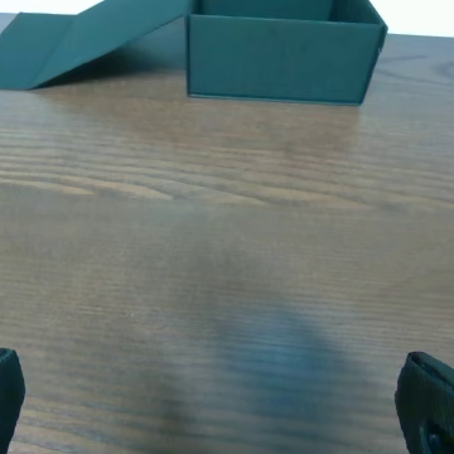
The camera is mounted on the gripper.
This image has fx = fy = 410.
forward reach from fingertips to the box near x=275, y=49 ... 35 centimeters
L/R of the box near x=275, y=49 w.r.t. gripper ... right
